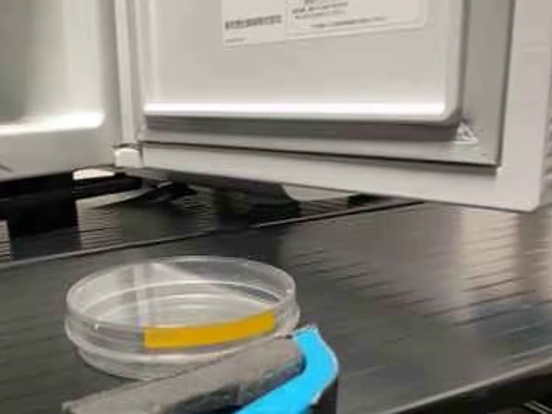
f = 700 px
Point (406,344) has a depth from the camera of 0.28 meters.
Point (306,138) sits 0.42 meters from the camera.
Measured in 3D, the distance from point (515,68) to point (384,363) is 0.15 meters.
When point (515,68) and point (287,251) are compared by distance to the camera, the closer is point (515,68).
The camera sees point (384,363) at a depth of 0.26 meters.
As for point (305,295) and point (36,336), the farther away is point (305,295).
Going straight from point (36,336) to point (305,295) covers 0.13 meters.
